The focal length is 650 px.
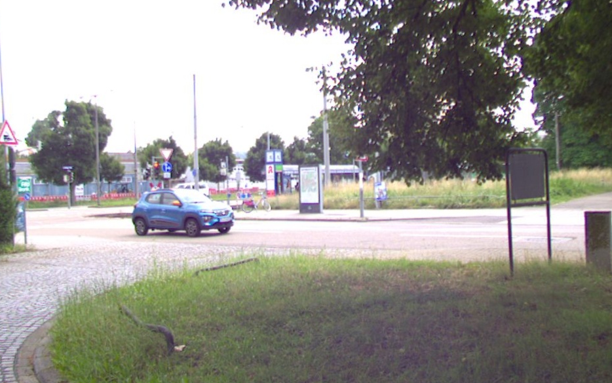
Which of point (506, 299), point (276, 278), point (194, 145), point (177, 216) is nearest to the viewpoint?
point (506, 299)

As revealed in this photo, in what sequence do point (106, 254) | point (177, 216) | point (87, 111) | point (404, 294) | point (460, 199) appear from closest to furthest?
point (404, 294) → point (106, 254) → point (177, 216) → point (460, 199) → point (87, 111)

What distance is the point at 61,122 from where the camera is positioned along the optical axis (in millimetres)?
70003

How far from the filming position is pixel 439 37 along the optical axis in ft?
26.6

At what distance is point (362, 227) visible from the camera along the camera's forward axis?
27.4 metres

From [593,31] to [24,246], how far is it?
727 inches

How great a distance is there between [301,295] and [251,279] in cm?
204

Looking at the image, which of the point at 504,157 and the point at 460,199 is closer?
the point at 504,157

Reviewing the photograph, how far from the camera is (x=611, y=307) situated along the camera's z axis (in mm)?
7006

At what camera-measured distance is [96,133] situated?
7290 cm

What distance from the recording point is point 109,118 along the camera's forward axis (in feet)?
243

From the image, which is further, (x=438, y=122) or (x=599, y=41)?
(x=438, y=122)

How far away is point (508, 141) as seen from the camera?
9533 millimetres

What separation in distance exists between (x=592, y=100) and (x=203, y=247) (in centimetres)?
1365

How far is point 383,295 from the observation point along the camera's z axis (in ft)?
28.2

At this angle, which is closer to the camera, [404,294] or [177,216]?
[404,294]

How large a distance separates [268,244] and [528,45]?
11.9m

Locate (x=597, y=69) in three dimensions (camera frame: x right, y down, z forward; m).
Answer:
(3.48, -1.43, 8.05)

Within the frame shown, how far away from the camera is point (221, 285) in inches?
408

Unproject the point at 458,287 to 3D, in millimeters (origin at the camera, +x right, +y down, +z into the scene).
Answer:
(2018, 1245, 8898)

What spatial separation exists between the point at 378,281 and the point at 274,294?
69.7 inches

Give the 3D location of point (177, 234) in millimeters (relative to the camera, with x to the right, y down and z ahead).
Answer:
(-4011, 1289, 20154)

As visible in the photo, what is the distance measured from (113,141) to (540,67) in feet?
229
